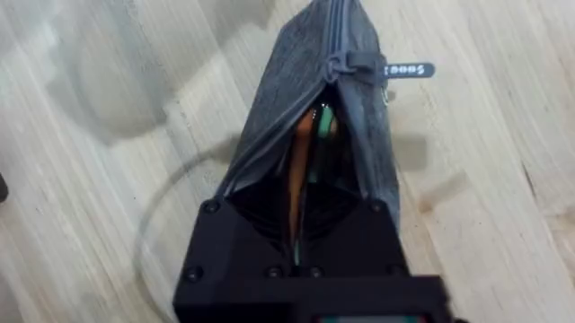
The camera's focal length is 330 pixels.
In this image, the depth of the bag located at x=287, y=81 is roughly 0.196 m.
Looking through the camera, point x=226, y=66 is about 0.254 m away.
Straight-line distance, point x=219, y=248 to the green pen located at x=324, y=120: 0.090 m.
Looking at point x=65, y=149 and the orange pen located at x=299, y=171, the one further back is point x=65, y=149.
When point x=90, y=258 and the green pen located at x=324, y=120 are compared by distance to the camera, the closer is the green pen located at x=324, y=120.
The z-distance from the camera to point x=330, y=89 is 0.176 m.
